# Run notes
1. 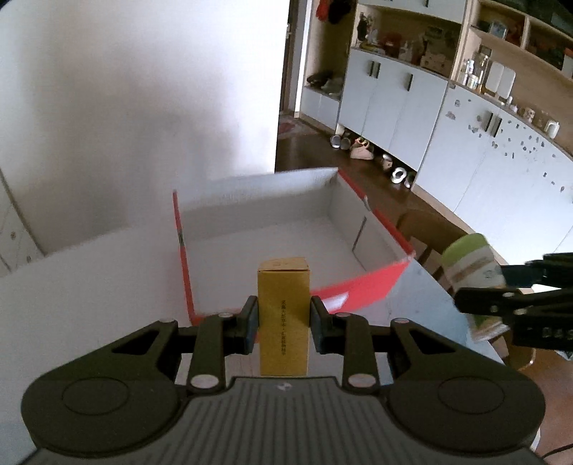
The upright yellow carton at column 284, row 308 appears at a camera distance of 13.5 cm.
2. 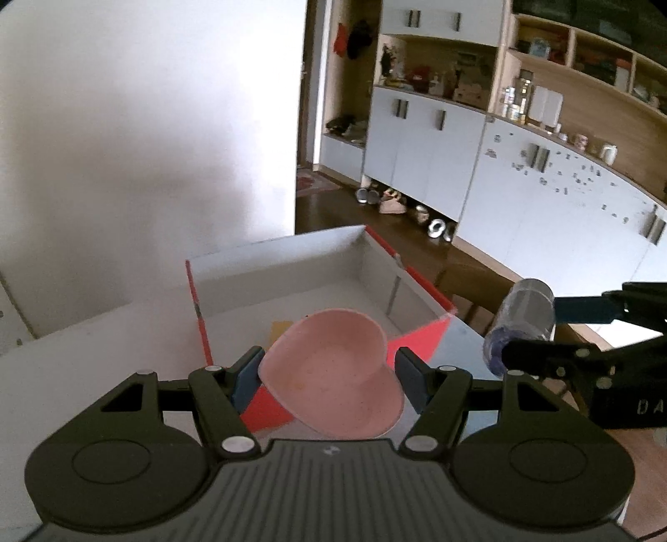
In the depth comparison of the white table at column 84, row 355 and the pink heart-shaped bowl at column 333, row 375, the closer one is the pink heart-shaped bowl.
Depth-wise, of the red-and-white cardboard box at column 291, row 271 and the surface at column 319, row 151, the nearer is the red-and-white cardboard box at column 291, row 271.
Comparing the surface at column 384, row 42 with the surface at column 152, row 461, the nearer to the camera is the surface at column 152, row 461.
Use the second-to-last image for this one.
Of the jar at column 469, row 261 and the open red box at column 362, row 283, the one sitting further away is the open red box.
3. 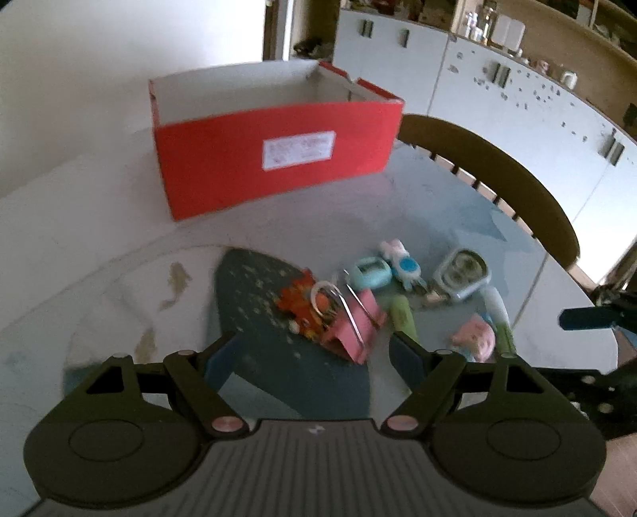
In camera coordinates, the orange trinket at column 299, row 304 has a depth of 22.5 cm.
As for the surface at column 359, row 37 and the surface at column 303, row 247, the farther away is the surface at column 359, row 37.
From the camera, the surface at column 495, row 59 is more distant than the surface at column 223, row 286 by 96.4 cm.
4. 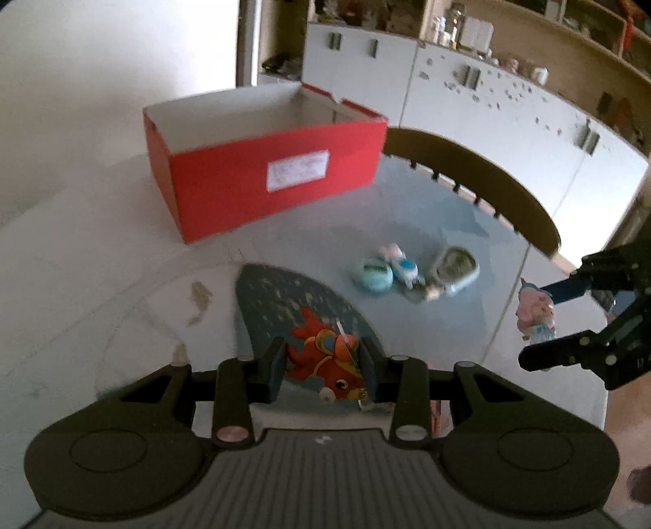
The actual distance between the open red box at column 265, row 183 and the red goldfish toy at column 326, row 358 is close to 22.6 cm.
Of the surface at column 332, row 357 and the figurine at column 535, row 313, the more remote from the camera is the figurine at column 535, row 313.
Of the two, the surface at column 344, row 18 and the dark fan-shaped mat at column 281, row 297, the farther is the surface at column 344, row 18.
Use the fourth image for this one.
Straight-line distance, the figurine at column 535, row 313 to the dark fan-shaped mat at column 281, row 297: 21.6 cm.
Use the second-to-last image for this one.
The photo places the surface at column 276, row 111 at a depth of 24.2 cm.
